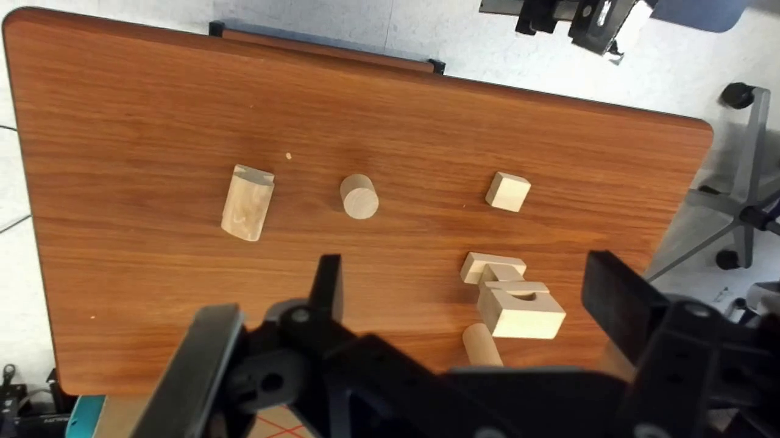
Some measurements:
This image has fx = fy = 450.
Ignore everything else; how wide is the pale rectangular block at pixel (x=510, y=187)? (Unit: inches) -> around 1.3 inches
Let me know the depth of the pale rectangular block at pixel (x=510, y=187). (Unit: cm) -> around 40.1 centimeters
